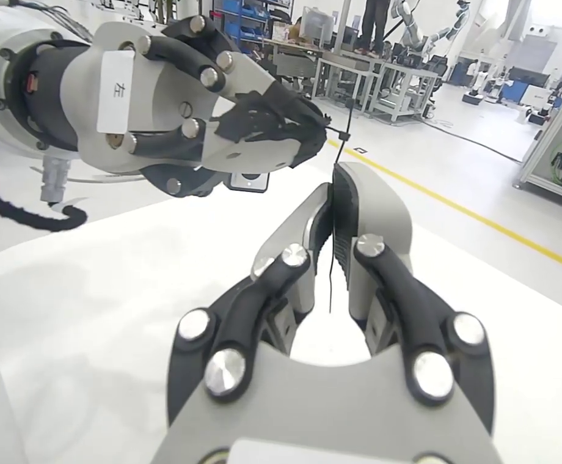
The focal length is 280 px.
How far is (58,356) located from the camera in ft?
1.100

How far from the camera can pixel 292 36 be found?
11.777ft

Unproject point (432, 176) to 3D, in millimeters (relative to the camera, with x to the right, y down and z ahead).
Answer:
(1476, -536, 2390)

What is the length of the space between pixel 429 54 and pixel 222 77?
4905 mm

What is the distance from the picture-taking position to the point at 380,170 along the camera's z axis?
2.332m

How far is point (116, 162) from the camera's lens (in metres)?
0.142

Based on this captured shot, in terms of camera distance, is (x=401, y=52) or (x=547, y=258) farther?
(x=401, y=52)

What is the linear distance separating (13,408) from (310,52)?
4.461 meters

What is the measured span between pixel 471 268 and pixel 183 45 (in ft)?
1.869

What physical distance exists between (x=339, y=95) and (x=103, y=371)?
14.895ft

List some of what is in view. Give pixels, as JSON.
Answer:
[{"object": "zip tie", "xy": [343, 147]}]

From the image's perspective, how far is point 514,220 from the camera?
192.1cm

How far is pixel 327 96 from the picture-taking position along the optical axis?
4071 mm

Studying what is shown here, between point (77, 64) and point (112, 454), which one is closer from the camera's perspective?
point (77, 64)

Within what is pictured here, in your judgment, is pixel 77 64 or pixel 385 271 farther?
pixel 77 64

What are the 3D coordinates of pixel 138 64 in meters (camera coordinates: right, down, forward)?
(-0.064, -0.077, 0.126)

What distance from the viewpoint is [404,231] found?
9.2 centimetres

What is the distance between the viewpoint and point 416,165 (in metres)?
2.543
